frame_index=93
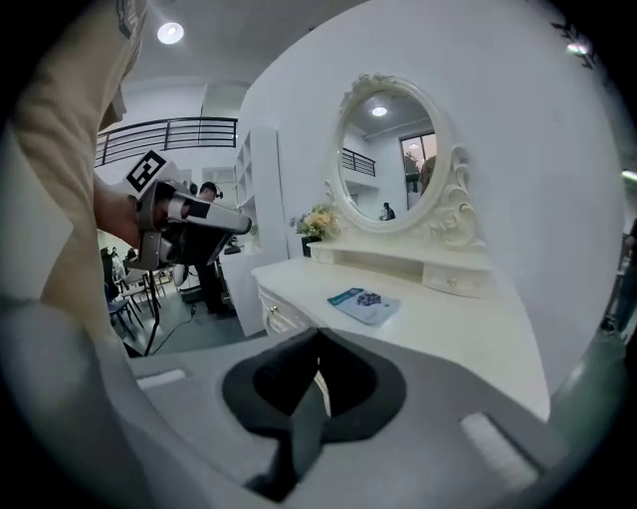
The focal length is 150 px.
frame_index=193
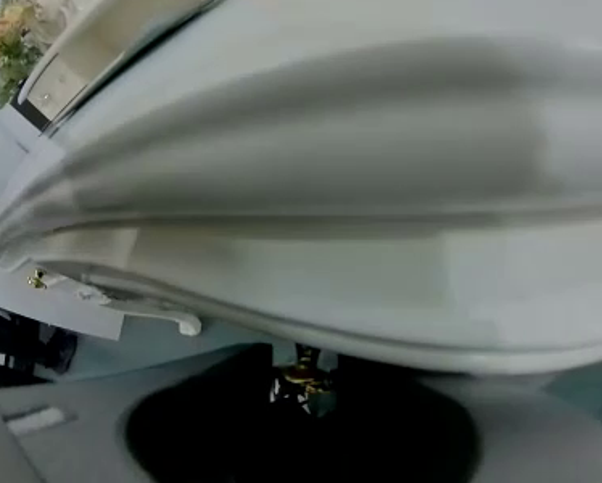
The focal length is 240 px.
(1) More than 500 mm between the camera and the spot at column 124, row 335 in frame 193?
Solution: Yes.
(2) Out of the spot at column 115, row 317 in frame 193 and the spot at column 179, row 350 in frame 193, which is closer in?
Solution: Comparing how far the spot at column 115, row 317 in frame 193 and the spot at column 179, row 350 in frame 193 are from the camera, the nearer is the spot at column 179, row 350 in frame 193.
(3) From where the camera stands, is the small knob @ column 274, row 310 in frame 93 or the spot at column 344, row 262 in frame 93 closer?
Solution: Looking at the small knob @ column 274, row 310 in frame 93 and the spot at column 344, row 262 in frame 93, the camera sits closer to the small knob @ column 274, row 310 in frame 93.
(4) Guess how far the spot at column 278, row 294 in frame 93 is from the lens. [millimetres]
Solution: The distance between the camera and the spot at column 278, row 294 in frame 93 comes out to 483 mm.
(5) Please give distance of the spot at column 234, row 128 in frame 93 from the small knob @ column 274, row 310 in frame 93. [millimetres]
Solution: Going straight from the spot at column 234, row 128 in frame 93 to the small knob @ column 274, row 310 in frame 93 covers 4219 mm.
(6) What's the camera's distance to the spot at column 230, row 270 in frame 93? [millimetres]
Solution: The range from the camera to the spot at column 230, row 270 in frame 93 is 1133 mm.
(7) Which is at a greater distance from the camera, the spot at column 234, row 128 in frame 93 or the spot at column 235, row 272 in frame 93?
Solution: Depth comparison of the spot at column 234, row 128 in frame 93 and the spot at column 235, row 272 in frame 93: the farther is the spot at column 234, row 128 in frame 93.
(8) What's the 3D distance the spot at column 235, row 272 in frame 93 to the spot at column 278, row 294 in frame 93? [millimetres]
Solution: The distance separating the spot at column 235, row 272 in frame 93 and the spot at column 278, row 294 in frame 93 is roughly 881 mm.
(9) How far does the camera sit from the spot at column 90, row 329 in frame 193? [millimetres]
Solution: The camera is separated from the spot at column 90, row 329 in frame 193 by 896 mm.
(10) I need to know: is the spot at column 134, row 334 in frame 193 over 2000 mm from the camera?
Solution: No.
